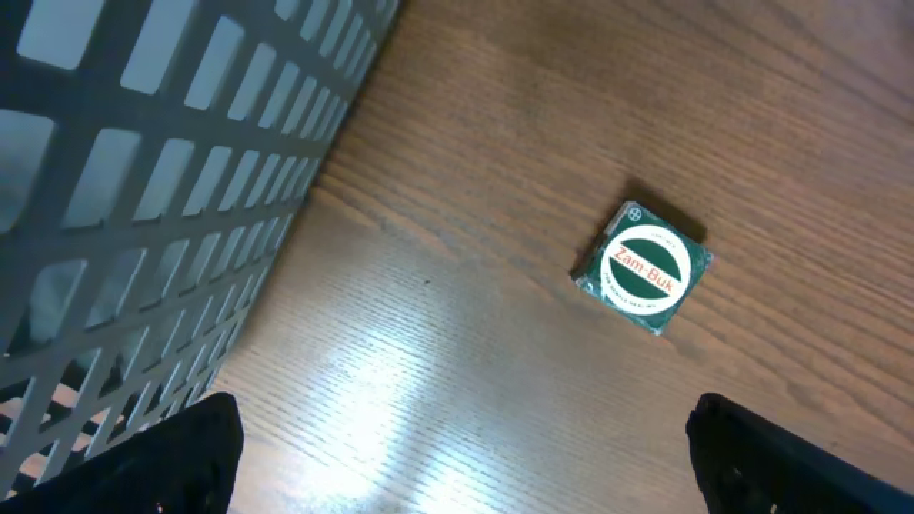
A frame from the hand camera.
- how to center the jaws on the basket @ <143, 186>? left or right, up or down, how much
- left 8.7 cm / up 3.4 cm
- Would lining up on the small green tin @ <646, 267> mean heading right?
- yep
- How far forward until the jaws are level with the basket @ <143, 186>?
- 5.2 cm
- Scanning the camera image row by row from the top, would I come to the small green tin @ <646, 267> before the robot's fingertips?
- yep
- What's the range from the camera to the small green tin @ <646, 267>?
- 28.9 cm
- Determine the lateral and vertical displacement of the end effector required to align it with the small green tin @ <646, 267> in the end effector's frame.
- right 11.6 cm / down 6.0 cm
